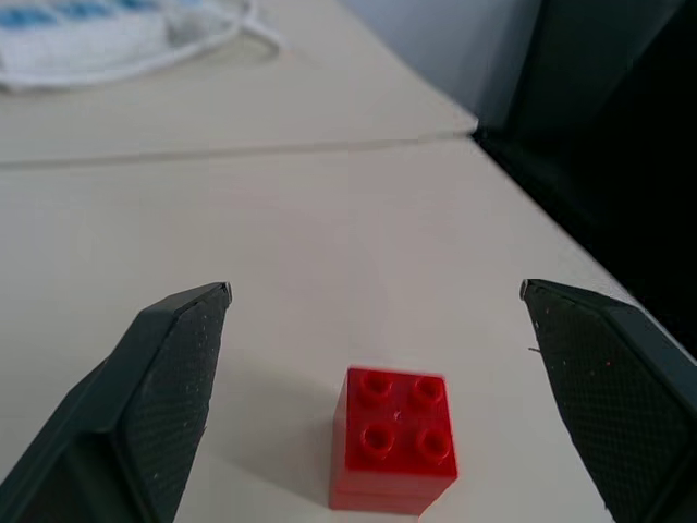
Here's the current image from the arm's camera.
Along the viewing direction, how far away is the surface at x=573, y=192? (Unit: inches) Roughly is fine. about 30 inches
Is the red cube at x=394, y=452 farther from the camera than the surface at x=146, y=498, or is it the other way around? the red cube at x=394, y=452
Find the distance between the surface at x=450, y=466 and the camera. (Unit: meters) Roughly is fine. about 0.11 meters
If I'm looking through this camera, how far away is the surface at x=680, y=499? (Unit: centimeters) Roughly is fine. about 6 centimeters
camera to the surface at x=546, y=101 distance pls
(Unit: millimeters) about 803 millimeters
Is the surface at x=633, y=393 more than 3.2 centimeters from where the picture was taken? yes
